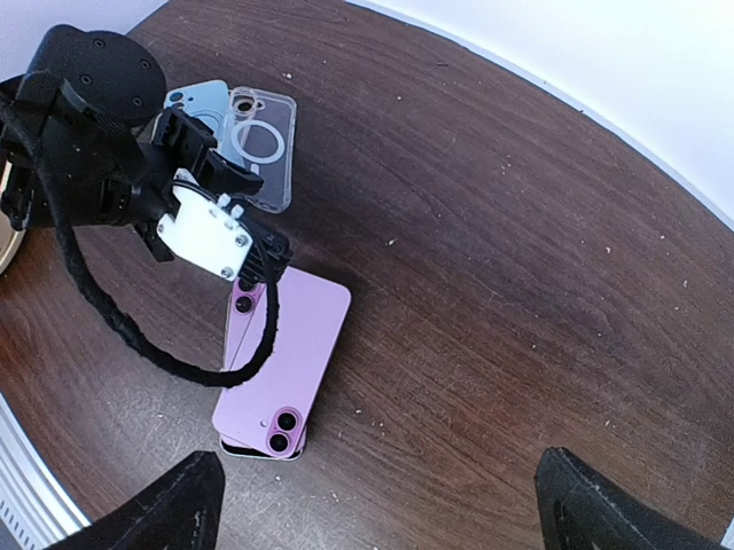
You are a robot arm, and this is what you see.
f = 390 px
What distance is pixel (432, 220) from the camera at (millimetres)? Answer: 360 millimetres
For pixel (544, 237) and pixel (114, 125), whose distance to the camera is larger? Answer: pixel (544, 237)
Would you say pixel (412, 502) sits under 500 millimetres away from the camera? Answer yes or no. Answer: yes
